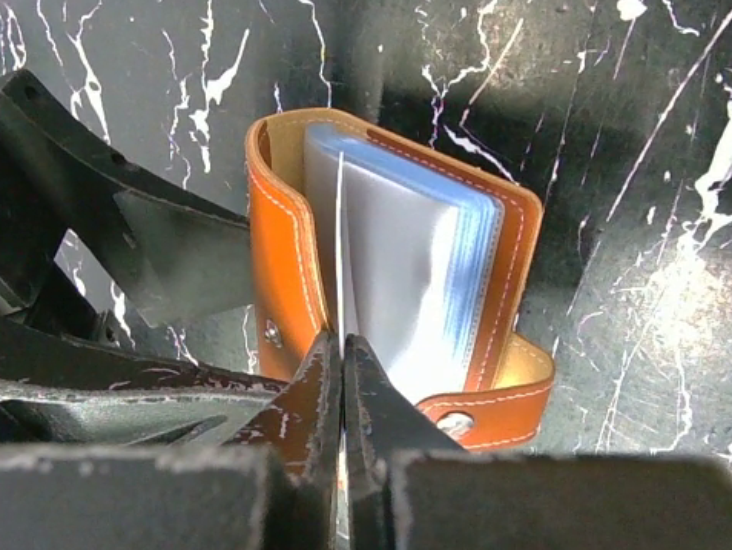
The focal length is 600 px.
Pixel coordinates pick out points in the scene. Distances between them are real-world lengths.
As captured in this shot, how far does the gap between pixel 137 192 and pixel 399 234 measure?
0.301 ft

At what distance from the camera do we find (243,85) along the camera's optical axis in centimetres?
22.9

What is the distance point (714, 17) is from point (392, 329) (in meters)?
0.11

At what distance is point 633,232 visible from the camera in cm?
17.9

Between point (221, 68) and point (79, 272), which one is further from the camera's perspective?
point (79, 272)

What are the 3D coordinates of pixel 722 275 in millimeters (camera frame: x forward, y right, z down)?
(171, 101, 0)

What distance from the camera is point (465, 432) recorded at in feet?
0.54

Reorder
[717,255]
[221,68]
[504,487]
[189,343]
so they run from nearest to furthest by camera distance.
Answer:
[504,487] < [717,255] < [221,68] < [189,343]

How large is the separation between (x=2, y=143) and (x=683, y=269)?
20.5 centimetres

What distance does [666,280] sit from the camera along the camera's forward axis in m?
0.18

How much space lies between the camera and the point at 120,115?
271 mm

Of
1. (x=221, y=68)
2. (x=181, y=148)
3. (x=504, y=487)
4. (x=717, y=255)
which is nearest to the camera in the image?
(x=504, y=487)

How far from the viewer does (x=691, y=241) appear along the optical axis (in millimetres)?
172

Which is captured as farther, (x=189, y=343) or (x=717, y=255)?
(x=189, y=343)

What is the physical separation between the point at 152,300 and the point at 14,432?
8.3cm

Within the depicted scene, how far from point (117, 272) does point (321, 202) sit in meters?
0.09

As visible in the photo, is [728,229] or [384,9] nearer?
[728,229]

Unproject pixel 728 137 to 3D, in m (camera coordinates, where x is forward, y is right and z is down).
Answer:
(0.157, 0.094, -0.036)

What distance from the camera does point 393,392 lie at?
0.344ft

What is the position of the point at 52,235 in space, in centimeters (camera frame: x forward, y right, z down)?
(18.9, -10.0, -1.3)

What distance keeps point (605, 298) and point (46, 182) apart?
0.18m

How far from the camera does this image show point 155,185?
198mm

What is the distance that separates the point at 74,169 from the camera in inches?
7.20
